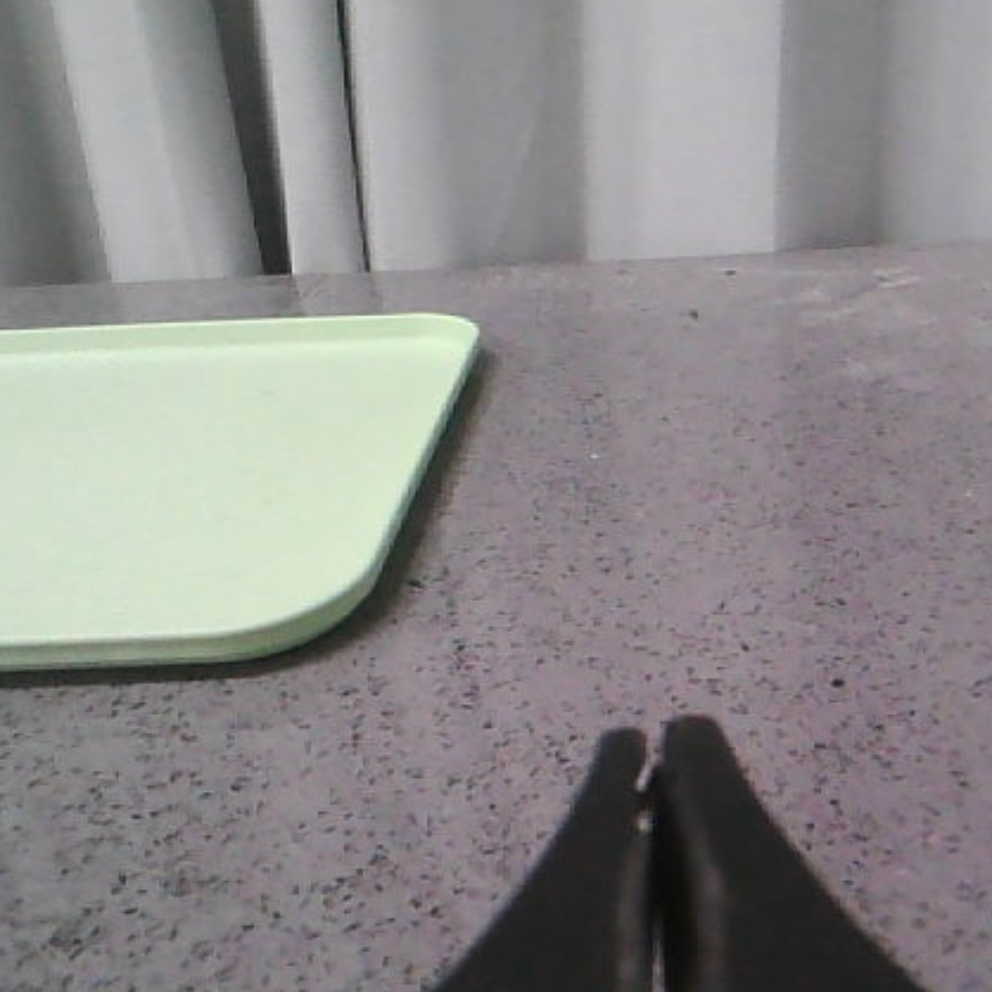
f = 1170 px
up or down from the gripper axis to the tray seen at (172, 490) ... down
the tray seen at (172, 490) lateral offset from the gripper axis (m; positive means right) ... -0.165
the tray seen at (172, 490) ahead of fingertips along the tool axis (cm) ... 26.7
